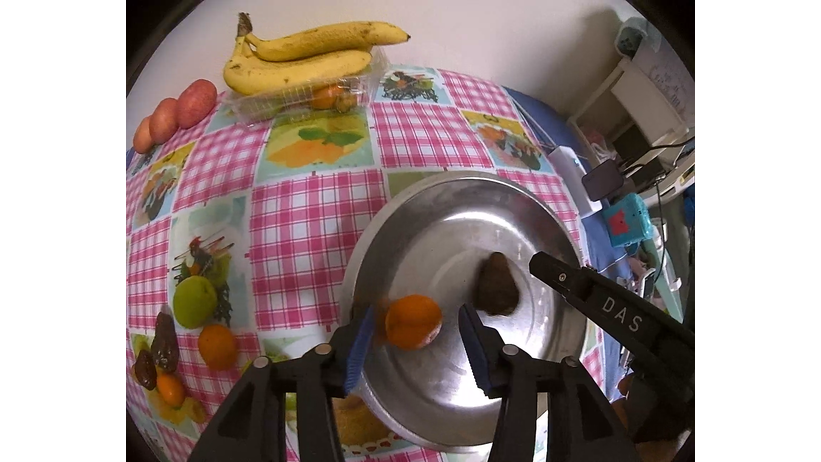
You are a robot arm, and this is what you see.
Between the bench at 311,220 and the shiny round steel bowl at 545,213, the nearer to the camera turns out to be the bench.
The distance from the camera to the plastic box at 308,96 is 0.169 meters.
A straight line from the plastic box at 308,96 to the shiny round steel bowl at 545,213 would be 0.277 meters long.
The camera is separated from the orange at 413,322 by 0.132 meters.
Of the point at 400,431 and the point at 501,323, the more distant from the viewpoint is the point at 501,323.
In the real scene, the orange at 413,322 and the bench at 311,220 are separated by 0.113 meters, point to point.
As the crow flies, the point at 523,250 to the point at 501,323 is 0.078 meters.
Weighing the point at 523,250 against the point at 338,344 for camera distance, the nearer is the point at 338,344.
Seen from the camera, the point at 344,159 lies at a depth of 0.185 meters.
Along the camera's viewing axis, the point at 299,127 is 0.190 meters out.
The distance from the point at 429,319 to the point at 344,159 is 0.158 meters.
